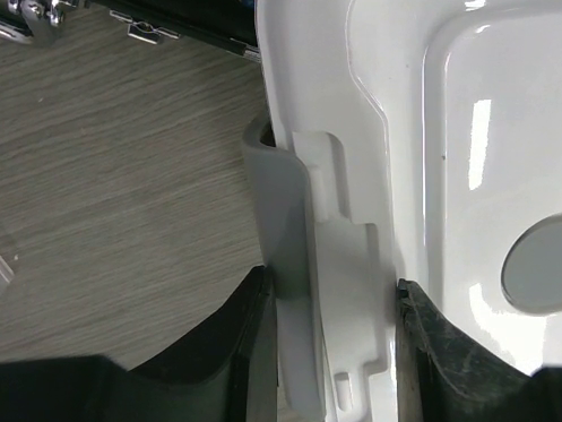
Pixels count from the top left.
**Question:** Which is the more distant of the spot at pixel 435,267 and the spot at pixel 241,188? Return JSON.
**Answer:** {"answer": "spot at pixel 241,188"}

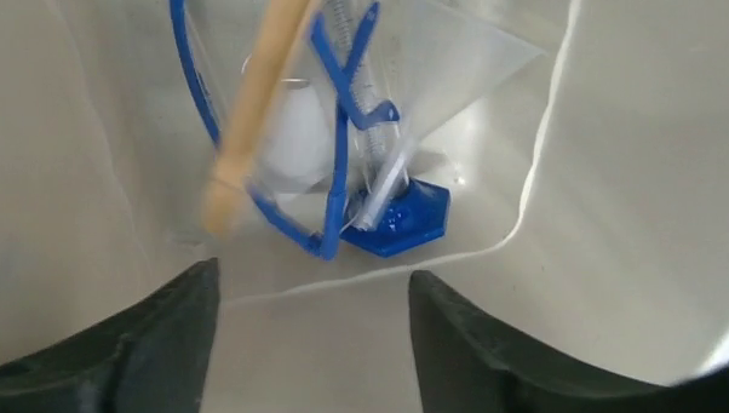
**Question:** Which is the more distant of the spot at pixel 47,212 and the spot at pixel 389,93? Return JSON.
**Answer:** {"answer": "spot at pixel 389,93"}

